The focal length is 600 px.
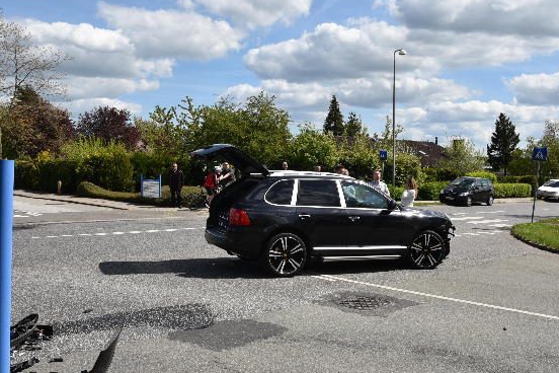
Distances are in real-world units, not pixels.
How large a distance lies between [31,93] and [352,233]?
26.1 m

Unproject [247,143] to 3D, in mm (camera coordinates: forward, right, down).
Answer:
(29682, -1544, -2092)

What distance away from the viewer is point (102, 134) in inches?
2574

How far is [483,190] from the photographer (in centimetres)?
3424

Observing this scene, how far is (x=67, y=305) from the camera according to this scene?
7.34m

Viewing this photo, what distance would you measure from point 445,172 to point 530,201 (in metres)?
6.83

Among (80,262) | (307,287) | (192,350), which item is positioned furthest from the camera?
(80,262)

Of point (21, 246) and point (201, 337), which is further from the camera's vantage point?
point (21, 246)

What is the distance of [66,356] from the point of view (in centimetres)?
546

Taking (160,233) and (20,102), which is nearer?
(160,233)

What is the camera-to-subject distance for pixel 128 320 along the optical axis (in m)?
6.72

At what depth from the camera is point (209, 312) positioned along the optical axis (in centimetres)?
715

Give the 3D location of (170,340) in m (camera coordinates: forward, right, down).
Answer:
(6.01, -1.08, 1.52)

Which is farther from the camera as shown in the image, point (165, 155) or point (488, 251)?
point (165, 155)

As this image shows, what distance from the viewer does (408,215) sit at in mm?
10563

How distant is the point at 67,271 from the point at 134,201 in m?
18.0

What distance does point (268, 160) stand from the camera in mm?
29870

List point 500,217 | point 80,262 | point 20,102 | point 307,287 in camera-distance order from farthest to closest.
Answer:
point 20,102 > point 500,217 > point 80,262 > point 307,287

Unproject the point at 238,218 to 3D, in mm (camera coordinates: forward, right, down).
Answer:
(9381, -631, 495)

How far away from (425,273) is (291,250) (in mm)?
2461

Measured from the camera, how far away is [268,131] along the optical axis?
30.6 metres

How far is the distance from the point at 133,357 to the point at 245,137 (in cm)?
2455

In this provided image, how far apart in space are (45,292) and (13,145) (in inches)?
1391
